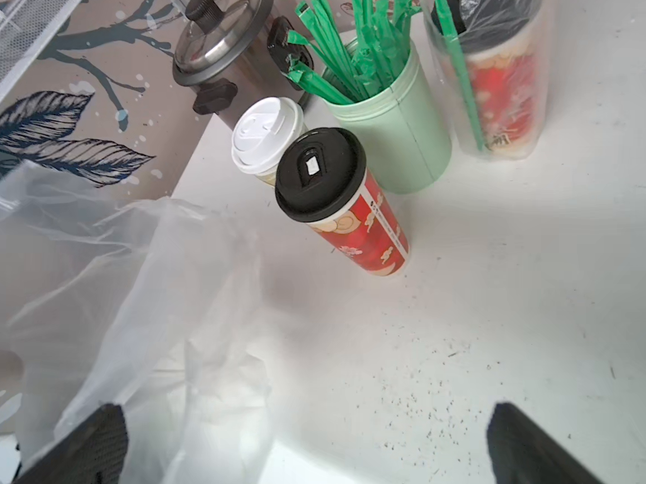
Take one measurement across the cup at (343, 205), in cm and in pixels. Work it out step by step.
True span ≈ 7.5 cm
Edges: (306, 223), (380, 188)
Apparent span = sqrt((380 - 306)^2 + (223 - 188)^2) = 82 px
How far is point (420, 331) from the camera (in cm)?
39.2
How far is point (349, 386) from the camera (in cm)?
40.4
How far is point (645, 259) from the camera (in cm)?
32.2
